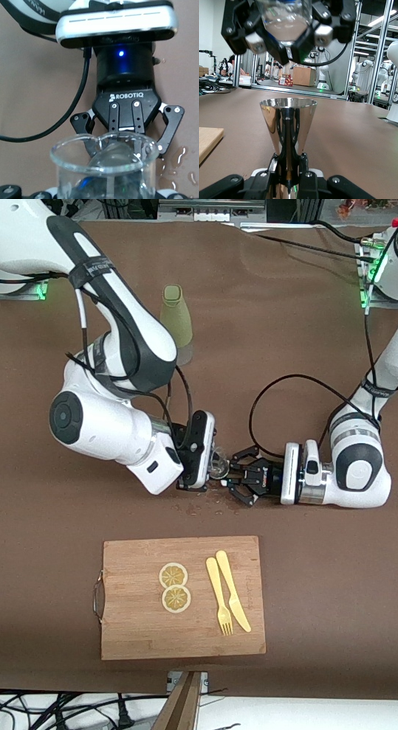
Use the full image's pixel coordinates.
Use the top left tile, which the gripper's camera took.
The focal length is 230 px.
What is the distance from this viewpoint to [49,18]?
0.847ft

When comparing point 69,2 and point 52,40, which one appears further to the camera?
point 52,40

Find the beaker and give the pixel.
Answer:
[102,187]

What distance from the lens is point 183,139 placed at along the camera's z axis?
0.309m

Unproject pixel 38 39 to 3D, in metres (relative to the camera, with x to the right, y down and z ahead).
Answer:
(-0.132, -0.130, 0.508)

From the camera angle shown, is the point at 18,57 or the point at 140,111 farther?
the point at 18,57

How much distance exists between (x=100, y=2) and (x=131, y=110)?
11.4 cm

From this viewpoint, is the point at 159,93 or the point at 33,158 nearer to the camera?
the point at 159,93

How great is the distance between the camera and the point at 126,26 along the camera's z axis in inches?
7.72

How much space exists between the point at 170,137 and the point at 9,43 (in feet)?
1.461

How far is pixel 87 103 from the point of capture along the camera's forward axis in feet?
1.285

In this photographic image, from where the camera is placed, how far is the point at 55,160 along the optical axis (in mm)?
117

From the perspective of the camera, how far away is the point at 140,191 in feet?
0.355

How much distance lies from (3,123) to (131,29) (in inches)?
12.89

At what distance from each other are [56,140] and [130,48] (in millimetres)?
209

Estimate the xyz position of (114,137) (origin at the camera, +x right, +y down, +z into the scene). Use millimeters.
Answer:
(11, 27, 159)

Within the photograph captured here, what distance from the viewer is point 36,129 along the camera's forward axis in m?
0.403

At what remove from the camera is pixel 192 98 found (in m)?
0.331
